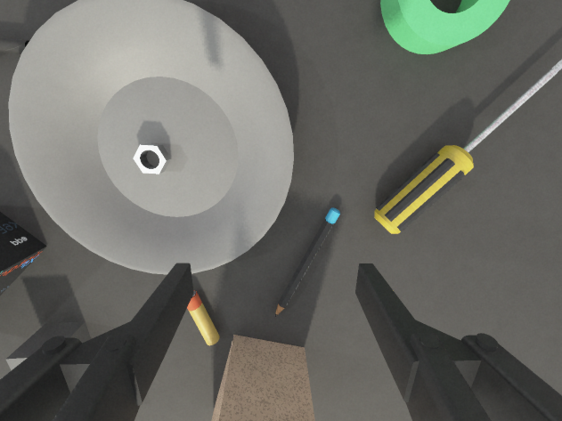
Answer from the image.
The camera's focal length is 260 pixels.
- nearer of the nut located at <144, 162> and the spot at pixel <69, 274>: nut located at <144, 162>
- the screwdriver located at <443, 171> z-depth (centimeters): 15
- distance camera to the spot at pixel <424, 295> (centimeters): 20
